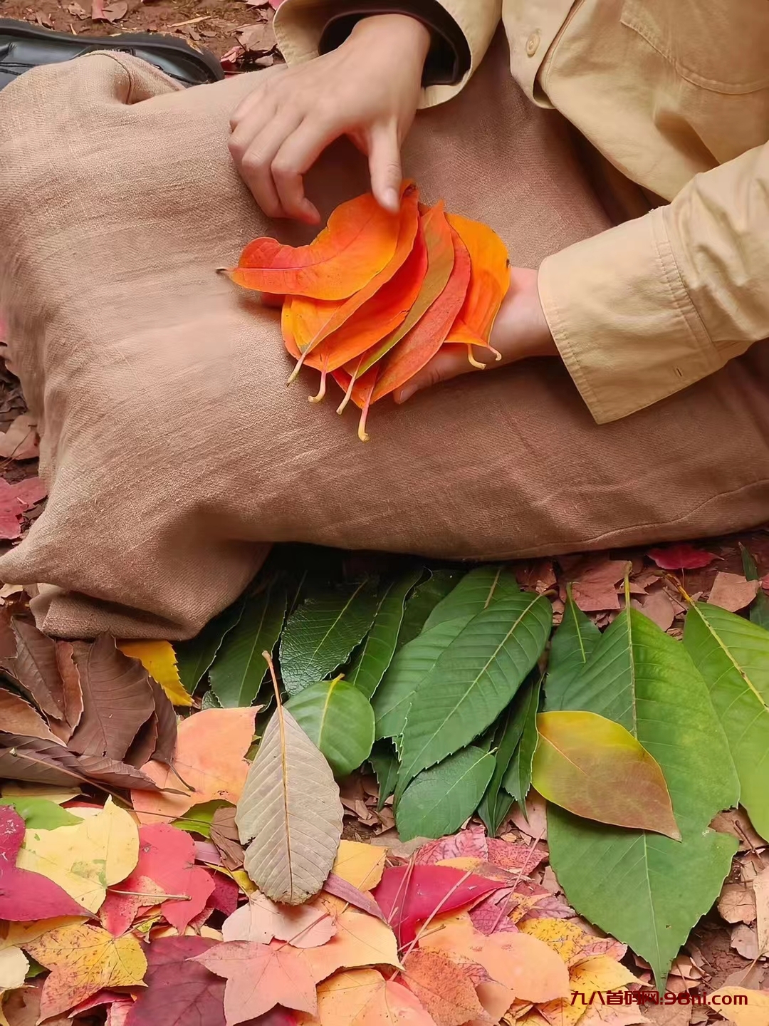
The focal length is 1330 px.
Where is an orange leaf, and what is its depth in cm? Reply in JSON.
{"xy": [428, 287], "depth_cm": 80.2}
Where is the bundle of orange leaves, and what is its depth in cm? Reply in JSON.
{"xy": [382, 293], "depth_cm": 80.8}
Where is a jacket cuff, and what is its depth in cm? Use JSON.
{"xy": [624, 318], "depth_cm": 79.2}
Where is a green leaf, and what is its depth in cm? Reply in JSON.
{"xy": [696, 782], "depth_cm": 77.1}
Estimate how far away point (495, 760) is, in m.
0.806
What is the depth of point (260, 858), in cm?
73.8
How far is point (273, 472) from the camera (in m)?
0.821
